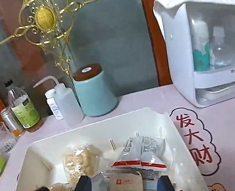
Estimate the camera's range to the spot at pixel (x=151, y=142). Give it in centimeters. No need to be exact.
32 cm

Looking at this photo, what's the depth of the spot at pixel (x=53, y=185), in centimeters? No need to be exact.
26 cm

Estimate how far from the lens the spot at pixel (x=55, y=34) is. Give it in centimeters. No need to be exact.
52 cm

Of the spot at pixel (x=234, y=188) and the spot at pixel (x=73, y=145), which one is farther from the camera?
the spot at pixel (x=73, y=145)

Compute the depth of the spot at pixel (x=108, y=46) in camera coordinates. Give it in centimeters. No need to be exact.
56 cm

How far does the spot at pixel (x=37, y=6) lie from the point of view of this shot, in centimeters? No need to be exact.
47 cm

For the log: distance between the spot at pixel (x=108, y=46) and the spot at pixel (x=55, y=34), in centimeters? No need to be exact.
17 cm

